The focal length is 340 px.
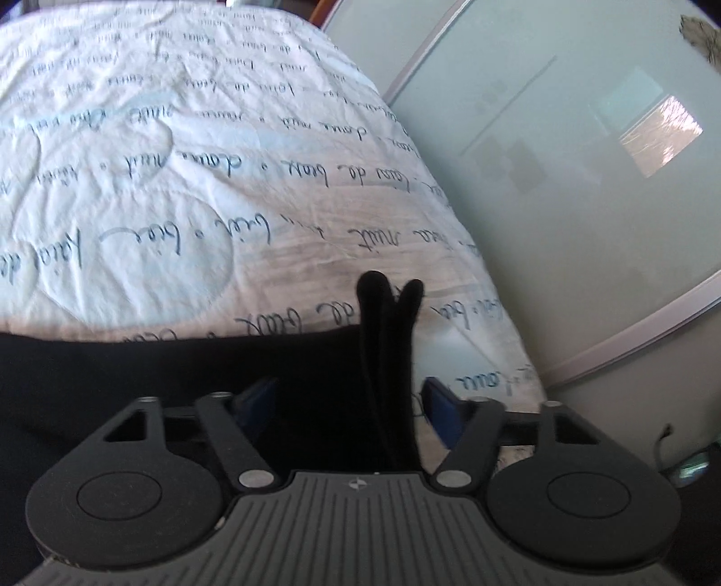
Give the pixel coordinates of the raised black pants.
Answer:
[388,343]

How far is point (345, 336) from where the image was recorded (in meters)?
0.185

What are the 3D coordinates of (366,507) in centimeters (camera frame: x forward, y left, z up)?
(5.3, -0.2, -3.8)

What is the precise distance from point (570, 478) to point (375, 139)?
1.035 feet

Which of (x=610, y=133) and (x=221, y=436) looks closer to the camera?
(x=221, y=436)

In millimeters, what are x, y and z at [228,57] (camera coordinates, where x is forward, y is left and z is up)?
(278, 140, 266)

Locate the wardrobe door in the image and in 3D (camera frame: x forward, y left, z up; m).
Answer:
(563, 158), at (0.428, -0.331, 0.227)

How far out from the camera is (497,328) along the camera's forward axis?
25.6cm

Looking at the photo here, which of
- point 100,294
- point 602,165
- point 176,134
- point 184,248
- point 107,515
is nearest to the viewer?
point 107,515

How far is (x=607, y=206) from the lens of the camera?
38.2 centimetres

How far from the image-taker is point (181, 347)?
14.2cm

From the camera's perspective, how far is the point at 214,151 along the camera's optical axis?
20.7 centimetres

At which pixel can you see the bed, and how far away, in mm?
[189, 189], 184 mm

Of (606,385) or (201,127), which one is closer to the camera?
(201,127)

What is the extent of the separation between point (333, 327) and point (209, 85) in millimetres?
251

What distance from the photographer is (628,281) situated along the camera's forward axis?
0.370 m

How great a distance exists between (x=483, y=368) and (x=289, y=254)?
154 millimetres

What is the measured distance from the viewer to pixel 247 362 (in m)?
0.155

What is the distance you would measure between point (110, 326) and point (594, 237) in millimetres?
564

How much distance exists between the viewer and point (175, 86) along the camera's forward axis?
0.725 ft
